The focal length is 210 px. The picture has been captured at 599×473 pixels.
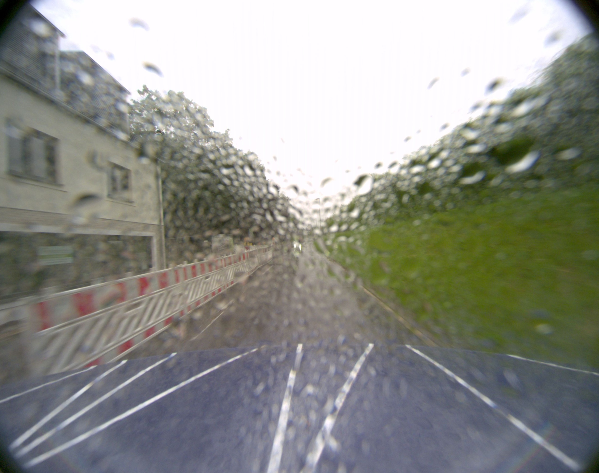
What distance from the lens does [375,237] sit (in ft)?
36.0

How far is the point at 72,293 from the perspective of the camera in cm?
604

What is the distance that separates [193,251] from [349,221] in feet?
57.3

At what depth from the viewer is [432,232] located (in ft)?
21.4

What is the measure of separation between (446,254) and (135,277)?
10871mm

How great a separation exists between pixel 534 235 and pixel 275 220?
107 ft

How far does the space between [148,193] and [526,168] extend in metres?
13.5

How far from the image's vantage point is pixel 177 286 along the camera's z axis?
3854 mm

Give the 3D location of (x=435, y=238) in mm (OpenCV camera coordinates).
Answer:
(3960, -17, 6189)

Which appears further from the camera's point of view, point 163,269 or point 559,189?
point 163,269

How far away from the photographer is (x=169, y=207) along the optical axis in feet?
57.6

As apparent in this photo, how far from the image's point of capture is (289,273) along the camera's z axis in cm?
989

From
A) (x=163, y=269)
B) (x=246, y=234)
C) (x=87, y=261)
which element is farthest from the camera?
(x=246, y=234)

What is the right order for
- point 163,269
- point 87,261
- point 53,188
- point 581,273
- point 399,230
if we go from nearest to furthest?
point 581,273 → point 53,188 → point 399,230 → point 163,269 → point 87,261

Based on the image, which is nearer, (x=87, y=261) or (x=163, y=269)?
(x=163, y=269)

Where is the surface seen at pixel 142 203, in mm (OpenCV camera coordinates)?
(-6820, -1531, 9053)

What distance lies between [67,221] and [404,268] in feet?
31.7

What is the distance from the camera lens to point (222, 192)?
16.4 meters

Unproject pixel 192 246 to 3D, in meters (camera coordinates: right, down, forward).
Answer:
(-9.91, 0.67, 19.31)

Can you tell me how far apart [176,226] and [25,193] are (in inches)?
588

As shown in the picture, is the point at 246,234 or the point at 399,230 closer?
the point at 399,230

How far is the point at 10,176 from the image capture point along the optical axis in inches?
199

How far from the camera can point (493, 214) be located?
5034mm
